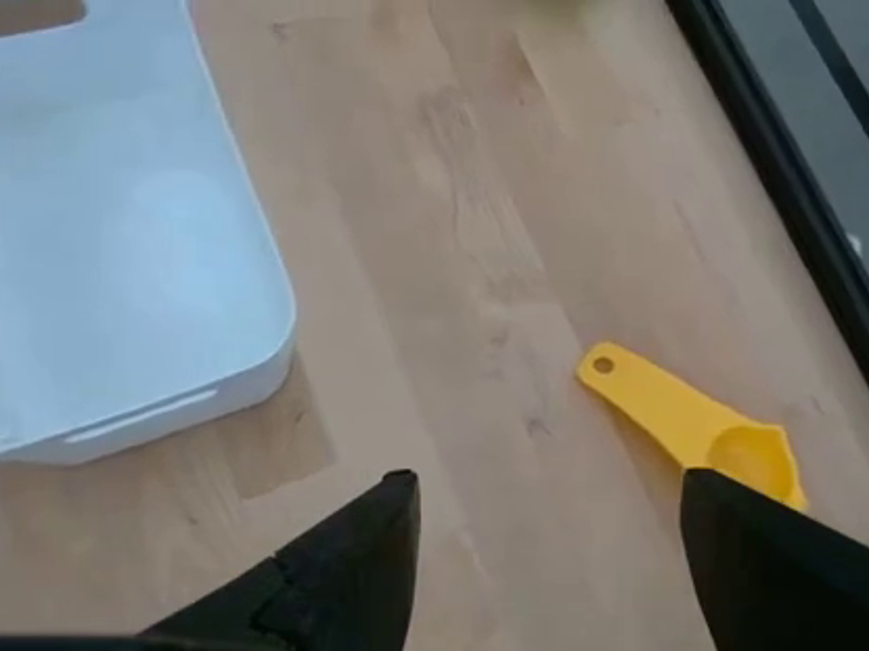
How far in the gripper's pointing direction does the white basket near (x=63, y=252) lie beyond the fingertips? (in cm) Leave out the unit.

23.0

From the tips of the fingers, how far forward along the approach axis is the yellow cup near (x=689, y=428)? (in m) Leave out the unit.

0.217

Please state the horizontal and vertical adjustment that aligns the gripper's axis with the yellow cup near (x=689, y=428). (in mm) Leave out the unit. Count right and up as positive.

(+93, -87)

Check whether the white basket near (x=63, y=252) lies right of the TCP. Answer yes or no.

no

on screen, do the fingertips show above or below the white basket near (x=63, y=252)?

below

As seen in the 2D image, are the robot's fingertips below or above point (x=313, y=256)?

below

